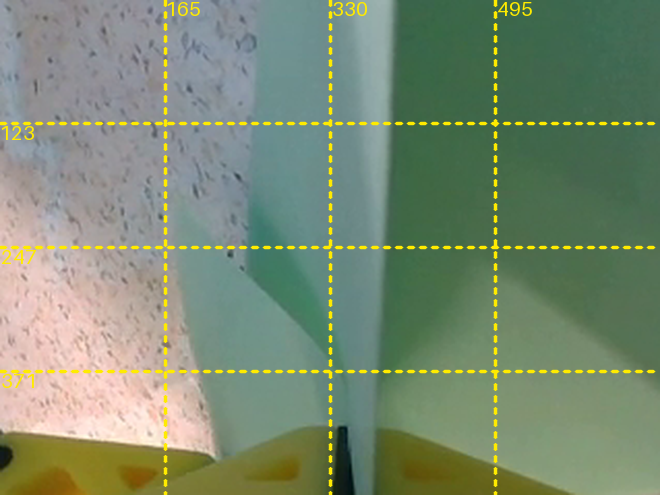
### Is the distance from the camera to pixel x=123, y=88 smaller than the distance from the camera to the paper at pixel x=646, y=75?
No

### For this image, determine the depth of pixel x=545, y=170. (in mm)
Roughly 94 millimetres

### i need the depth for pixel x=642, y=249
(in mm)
Roughly 91 millimetres

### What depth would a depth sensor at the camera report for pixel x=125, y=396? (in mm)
Roughly 243 millimetres

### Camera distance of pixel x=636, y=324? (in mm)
Roughly 95 millimetres

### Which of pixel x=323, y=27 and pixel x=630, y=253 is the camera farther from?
Pixel x=323, y=27

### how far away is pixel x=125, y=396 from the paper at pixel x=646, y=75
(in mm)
Roughly 195 millimetres

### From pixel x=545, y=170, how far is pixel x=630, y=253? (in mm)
Roughly 13 millimetres

